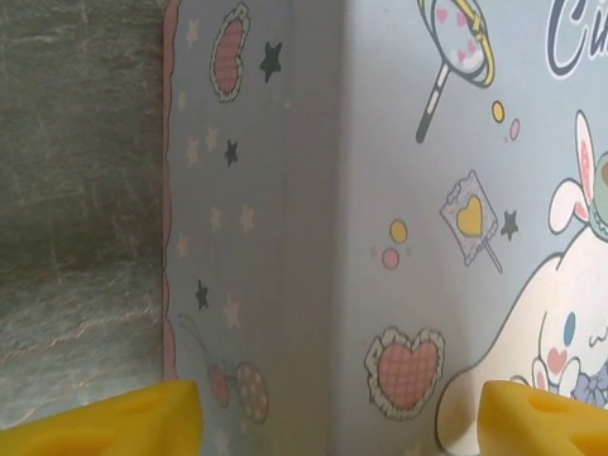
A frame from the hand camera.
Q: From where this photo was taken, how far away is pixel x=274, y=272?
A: I'd say 8.3 cm.
